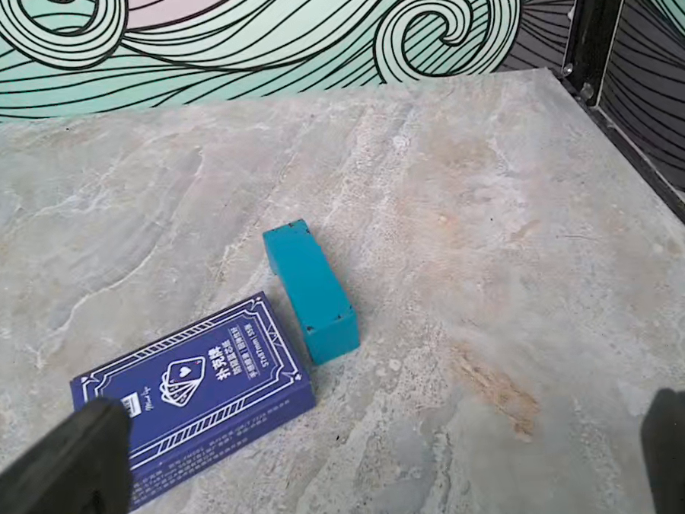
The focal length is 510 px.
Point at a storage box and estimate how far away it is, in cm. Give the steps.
Pixel: (215, 383)
Edge pixels: (163, 338), (226, 456)
Apparent span = √((226 - 163)² + (456 - 338)²) = 134 px
Physical span ≈ 6.2 cm
Depth = focal length · physical span / apparent span = 510 · 6.2 / 134 = 23.6 cm
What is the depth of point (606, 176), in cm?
39.3
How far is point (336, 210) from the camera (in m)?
0.36
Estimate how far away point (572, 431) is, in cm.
22.9
